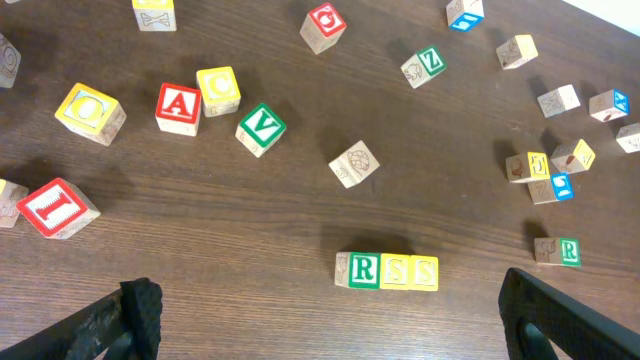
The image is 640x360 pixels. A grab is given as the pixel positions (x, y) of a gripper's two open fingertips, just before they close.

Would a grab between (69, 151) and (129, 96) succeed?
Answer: Yes

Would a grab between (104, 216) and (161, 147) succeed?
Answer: No

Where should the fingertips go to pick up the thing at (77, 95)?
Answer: [[70, 155], [123, 89]]

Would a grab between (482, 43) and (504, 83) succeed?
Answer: No

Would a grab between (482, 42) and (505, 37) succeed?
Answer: No

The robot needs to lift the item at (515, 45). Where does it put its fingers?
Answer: [[503, 36], [523, 75]]

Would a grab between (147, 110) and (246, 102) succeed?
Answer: Yes

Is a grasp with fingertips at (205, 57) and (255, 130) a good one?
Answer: No

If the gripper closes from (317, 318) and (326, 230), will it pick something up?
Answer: No

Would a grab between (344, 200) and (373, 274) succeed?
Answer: No

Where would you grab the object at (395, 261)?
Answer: [[381, 242], [381, 297]]

